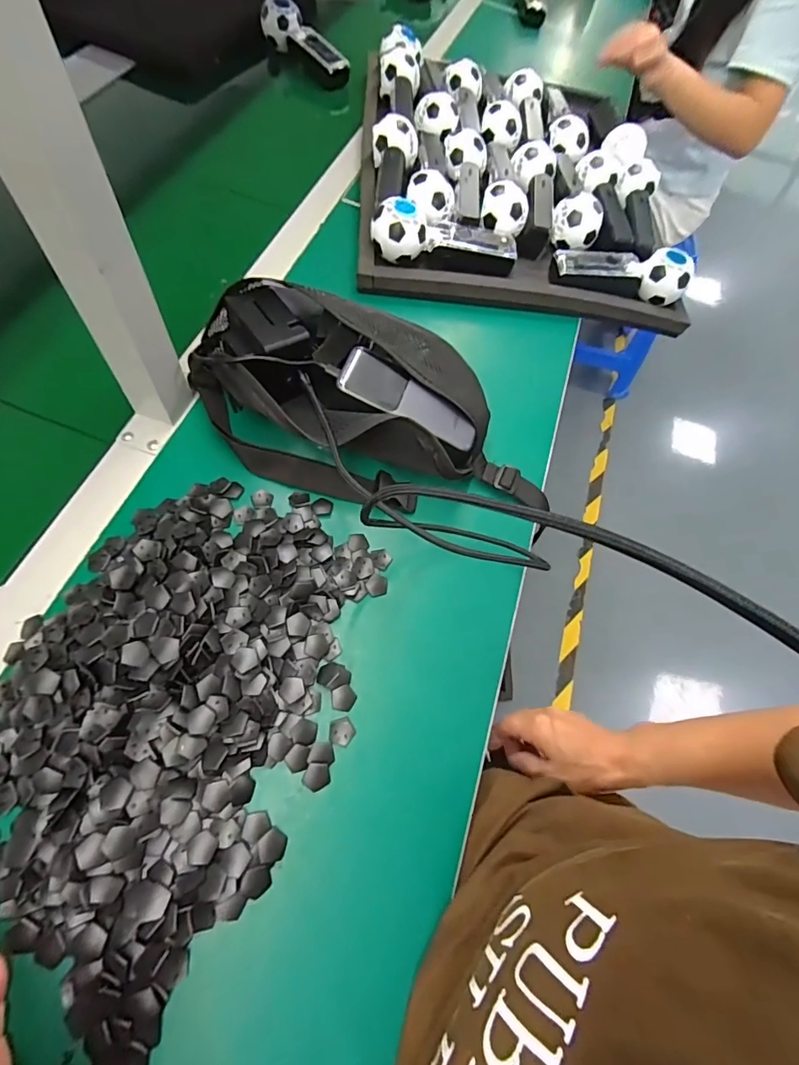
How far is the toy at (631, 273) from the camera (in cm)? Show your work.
Edge pixels: (550, 279), (694, 275)
Actual span ≈ 18.0 cm
Span in the image = sqrt((694 - 550)^2 + (279 - 275)^2) = 144 px
Focal length ≈ 470 px
Depth = focal length * actual span / span in the image = 470 * 18.0 / 144 = 58.8 cm
